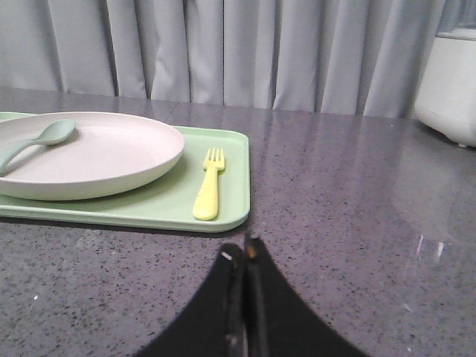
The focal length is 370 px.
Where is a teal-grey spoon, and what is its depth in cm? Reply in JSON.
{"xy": [58, 130], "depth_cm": 46.0}
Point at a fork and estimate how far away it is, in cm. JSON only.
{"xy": [205, 207], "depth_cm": 32.4}
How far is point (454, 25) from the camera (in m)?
0.651
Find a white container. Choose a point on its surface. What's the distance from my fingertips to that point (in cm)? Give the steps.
Where the fingertips would meet: pixel (245, 270), depth ≈ 11.7 cm
White container: pixel (445, 104), depth ≈ 57.6 cm
Forward = object depth - fingertip depth = 57.6 - 11.7 = 45.9 cm
Right of the fingertips ≈ 32.3 cm
Down from the fingertips ≈ -13.4 cm
Straight-line distance = sqrt(forward^2 + right^2 + down^2) = sqrt(45.9^2 + 32.3^2 + (-13.4)^2) = 57.7 cm
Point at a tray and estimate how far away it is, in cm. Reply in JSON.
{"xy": [161, 204], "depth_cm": 33.7}
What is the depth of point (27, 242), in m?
0.274
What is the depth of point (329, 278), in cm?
26.1
